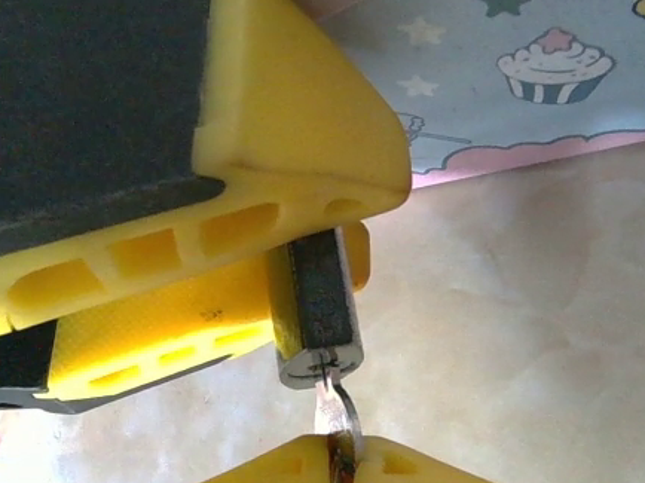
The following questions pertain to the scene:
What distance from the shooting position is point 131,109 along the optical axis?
0.063 meters

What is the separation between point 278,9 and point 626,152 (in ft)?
0.244

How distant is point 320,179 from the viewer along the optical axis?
0.073 meters

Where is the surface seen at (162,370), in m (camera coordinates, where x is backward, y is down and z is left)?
(-0.119, 0.026, 0.033)

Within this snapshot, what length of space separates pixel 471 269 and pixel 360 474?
0.206ft

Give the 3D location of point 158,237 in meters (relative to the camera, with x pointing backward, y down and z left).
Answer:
(-0.073, -0.001, 0.020)

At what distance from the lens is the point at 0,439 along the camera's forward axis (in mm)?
288

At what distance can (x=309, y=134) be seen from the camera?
7.3cm

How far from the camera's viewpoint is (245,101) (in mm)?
66

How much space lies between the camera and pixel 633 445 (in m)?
0.094

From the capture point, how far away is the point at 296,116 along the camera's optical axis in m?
0.072

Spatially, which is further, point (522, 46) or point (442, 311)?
point (442, 311)

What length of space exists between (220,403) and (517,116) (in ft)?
0.390

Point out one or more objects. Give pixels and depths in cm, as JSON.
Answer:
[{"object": "padlock", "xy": [315, 308], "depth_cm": 8.6}, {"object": "tin", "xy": [596, 18], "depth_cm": 7.8}]

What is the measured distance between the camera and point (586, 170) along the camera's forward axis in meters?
0.116

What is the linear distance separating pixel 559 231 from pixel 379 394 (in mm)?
54

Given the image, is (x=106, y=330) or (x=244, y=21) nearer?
(x=244, y=21)

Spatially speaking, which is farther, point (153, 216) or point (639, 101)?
point (639, 101)
